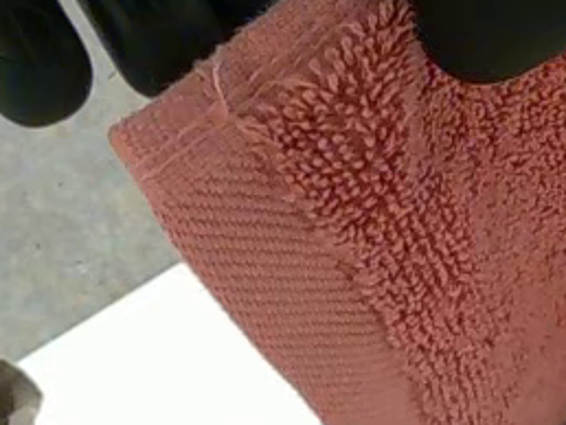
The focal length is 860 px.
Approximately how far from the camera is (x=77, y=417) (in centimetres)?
52.6

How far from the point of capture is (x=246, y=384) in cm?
46.5

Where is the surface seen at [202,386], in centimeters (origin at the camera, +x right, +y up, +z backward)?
(-4.4, -9.4, -48.3)

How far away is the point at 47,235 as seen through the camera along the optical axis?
0.65 meters

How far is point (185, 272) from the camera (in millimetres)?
648

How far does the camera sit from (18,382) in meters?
0.36

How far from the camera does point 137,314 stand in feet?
2.06

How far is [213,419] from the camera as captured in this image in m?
0.45

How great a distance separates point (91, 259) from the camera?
2.174 feet

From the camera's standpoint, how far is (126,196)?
0.66 metres
